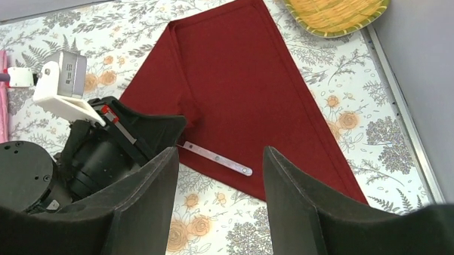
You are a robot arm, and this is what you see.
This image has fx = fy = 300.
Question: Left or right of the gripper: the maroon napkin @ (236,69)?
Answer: right

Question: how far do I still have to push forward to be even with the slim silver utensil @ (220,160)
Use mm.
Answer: 163 mm

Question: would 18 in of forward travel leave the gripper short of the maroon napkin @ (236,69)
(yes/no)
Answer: no

